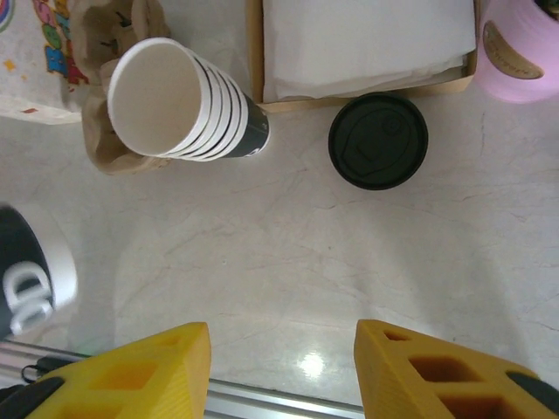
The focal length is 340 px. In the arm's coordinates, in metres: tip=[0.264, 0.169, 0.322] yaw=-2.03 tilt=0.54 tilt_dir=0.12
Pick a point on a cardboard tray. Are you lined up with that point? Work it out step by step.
Cardboard tray: at (255, 15)
Going straight down, the gripper lands at: (364, 236)
Error right in the picture ≈ -0.108 m
Error up in the picture ≈ 0.244 m
Picture right, in the arm's axes = (cos(yaw), sin(yaw)) = (cos(-2.03), sin(-2.03)) = (-0.443, -0.896)
Picture up, in the arm's axes = (-sin(yaw), cos(yaw)) = (0.896, -0.443)
Move = error right * picture right + error up * picture up = -0.108 * (-0.443, -0.896) + 0.244 * (0.896, -0.443) = (0.266, -0.011) m
Goal = tip + move = (0.264, 0.169) + (0.266, -0.011) = (0.530, 0.158) m
Distance to move = sqrt(0.266^2 + (-0.011)^2) = 0.266 m
Lined up (within 0.02 m)? 0.266 >= 0.02, so no
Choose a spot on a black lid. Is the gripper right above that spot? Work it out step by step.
Black lid: at (379, 135)
Going straight down, the gripper lands at: (364, 236)
Error right in the picture ≈ 0.020 m
Error up in the picture ≈ 0.097 m
Picture right, in the arm's axes = (cos(yaw), sin(yaw)) = (cos(-2.03), sin(-2.03)) = (-0.443, -0.896)
Picture up, in the arm's axes = (-sin(yaw), cos(yaw)) = (0.896, -0.443)
Move = error right * picture right + error up * picture up = 0.020 * (-0.443, -0.896) + 0.097 * (0.896, -0.443) = (0.078, -0.061) m
Goal = tip + move = (0.264, 0.169) + (0.078, -0.061) = (0.342, 0.108) m
Distance to move = sqrt(0.078^2 + (-0.061)^2) = 0.099 m
Lined up (within 0.02 m)? 0.099 >= 0.02, so no
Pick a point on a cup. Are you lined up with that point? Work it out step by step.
Cup: at (37, 268)
Going straight down, the gripper lands at: (364, 236)
Error right in the picture ≈ -0.131 m
Error up in the picture ≈ 0.008 m (measured parallel to the ground, though from here the point appears below the landing spot)
Picture right, in the arm's axes = (cos(yaw), sin(yaw)) = (cos(-2.03), sin(-2.03)) = (-0.443, -0.896)
Picture up, in the arm's axes = (-sin(yaw), cos(yaw)) = (0.896, -0.443)
Move = error right * picture right + error up * picture up = -0.131 * (-0.443, -0.896) + 0.008 * (0.896, -0.443) = (0.065, 0.114) m
Goal = tip + move = (0.264, 0.169) + (0.065, 0.114) = (0.329, 0.283) m
Distance to move = sqrt(0.065^2 + 0.114^2) = 0.131 m
Lined up (within 0.02 m)? 0.131 >= 0.02, so no
